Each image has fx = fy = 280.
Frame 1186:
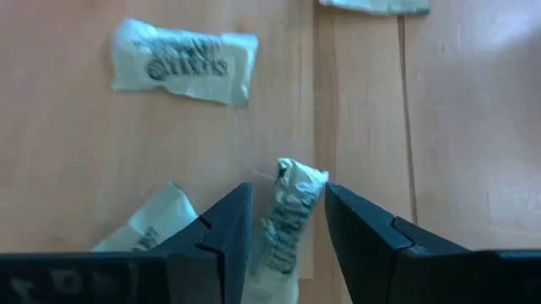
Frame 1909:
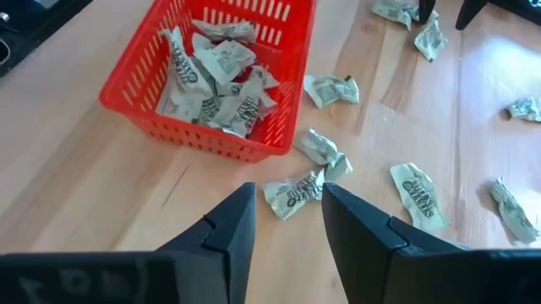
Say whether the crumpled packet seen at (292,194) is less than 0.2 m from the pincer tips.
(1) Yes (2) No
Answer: (1) Yes
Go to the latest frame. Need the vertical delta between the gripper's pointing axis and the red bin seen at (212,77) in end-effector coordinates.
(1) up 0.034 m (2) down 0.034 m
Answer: (1) up 0.034 m
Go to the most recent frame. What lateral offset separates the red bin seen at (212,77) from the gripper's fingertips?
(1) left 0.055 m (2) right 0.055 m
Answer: (1) left 0.055 m
